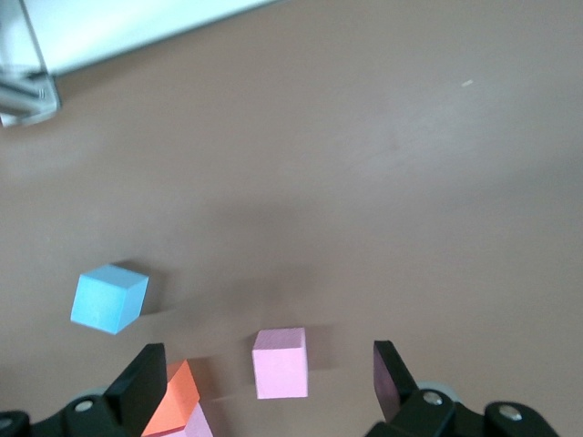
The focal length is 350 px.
**To pick up the light blue block seen at x=109, y=299, how wide is it across? Roughly is fine. Write numbers in words.**
eight centimetres

**Distance, the orange block seen at x=173, y=397 to the light blue block seen at x=109, y=299? Roughly is fine. Write numbers in words.**
fourteen centimetres

**From this vantage point, how far off is the light blue block seen at x=109, y=299? Roughly is fine. Write numbers in words.**
forty-two centimetres

**how far away is the orange block seen at x=173, y=397 from the camera in this shot
Roughly is fine. Write numbers in words.**
forty-three centimetres

